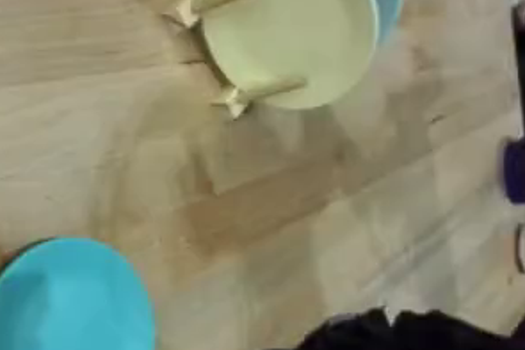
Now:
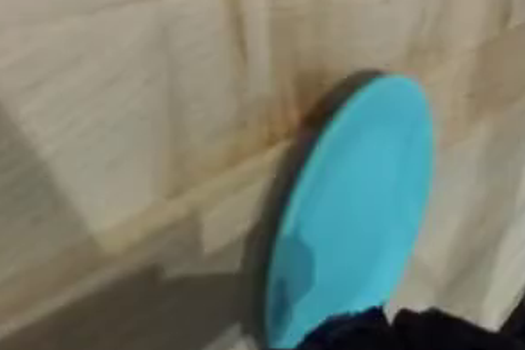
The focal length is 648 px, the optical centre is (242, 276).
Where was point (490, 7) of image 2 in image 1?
[179, 184]
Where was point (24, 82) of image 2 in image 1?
out of view
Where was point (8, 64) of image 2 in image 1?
out of view
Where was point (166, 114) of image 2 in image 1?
out of view
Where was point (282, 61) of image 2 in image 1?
out of view
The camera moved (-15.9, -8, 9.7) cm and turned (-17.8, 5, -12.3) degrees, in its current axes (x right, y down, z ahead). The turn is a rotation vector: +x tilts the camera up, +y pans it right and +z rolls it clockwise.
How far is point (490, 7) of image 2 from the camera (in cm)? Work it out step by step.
In image 1: (179, 184)
Lens distortion: small
With the camera's turn undone = (179, 184) rotated by (17.8, -5, 12.3) degrees = (159, -59)
Parallax in x = 159 - 490 = -331 px
Pixels from centre = 159 - 242 = -83 px
Depth = (focal length * move right - pixels from centre * move ahead) / parallax = (648 * (-15.9) - (-83) * 9.7) / (-331) = (-10303.2 - (-805.1)) / (-331) = -9498.1 / (-331) = 28.7 cm
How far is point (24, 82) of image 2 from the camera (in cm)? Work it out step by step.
In image 1: out of view, so can't triangulate
Depth by eye ~ 11.7 cm
